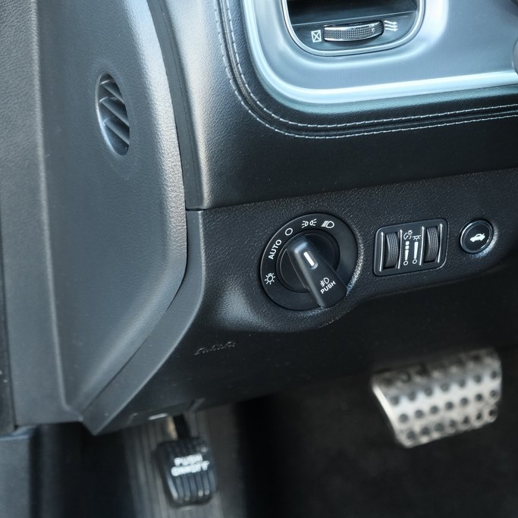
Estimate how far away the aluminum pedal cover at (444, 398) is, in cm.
129.6
